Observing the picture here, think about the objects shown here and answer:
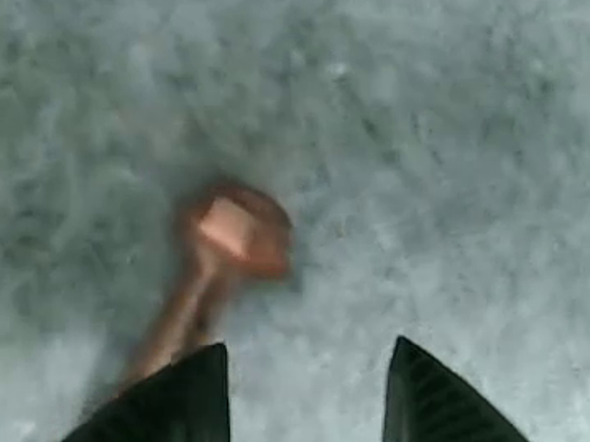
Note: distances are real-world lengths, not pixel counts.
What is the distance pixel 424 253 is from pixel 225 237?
0.140ft

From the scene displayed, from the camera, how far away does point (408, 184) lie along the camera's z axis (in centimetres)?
13.8

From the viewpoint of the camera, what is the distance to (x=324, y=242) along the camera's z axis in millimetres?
137

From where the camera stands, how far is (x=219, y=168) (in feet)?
0.413

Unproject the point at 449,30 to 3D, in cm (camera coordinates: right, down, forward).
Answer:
(2.6, -3.3, 12.9)

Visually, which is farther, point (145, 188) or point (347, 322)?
point (347, 322)

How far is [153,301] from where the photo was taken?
0.132 meters

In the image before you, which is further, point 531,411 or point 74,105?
point 531,411

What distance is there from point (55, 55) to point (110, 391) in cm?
6.2

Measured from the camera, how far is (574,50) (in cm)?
13.7

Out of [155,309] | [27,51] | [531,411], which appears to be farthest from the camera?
[531,411]

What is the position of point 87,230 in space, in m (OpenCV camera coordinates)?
(-0.035, 0.002, 0.123)

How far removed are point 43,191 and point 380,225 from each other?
6.0cm

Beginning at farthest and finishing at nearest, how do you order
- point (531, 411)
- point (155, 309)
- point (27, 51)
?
point (531, 411), point (155, 309), point (27, 51)

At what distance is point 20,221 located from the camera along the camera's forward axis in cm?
11.9

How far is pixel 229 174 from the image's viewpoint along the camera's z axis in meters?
0.127

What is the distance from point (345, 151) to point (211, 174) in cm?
2.4

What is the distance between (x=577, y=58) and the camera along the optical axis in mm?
138

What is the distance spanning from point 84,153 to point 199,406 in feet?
0.145

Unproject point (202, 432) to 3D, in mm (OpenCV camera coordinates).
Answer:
(-14, 33, 114)

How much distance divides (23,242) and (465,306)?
0.285 feet

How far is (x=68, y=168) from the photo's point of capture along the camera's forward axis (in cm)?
11.8

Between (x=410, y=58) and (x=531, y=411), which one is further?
(x=531, y=411)
